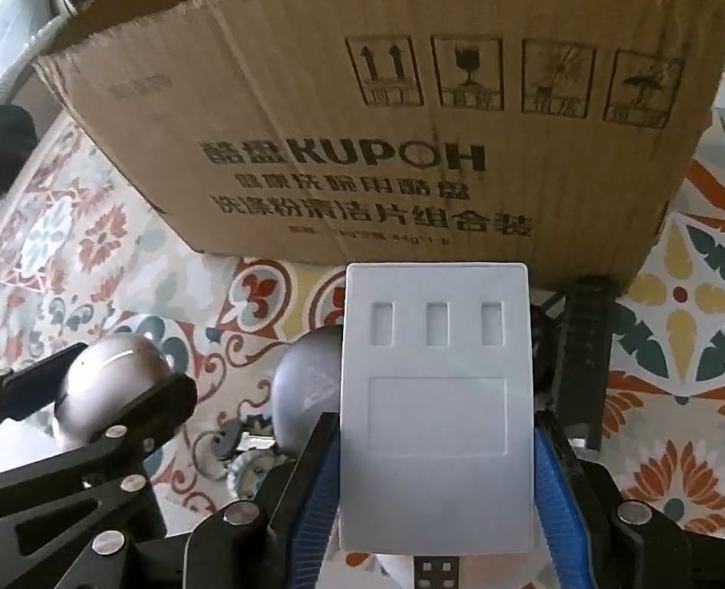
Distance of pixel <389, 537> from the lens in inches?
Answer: 4.0 inches.
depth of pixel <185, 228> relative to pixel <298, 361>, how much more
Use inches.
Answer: 1.8 inches.
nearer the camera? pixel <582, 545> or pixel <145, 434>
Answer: Pixel <582, 545>.
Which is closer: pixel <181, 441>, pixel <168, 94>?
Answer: Pixel <168, 94>.
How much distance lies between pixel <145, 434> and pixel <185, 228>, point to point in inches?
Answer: 5.0 inches.
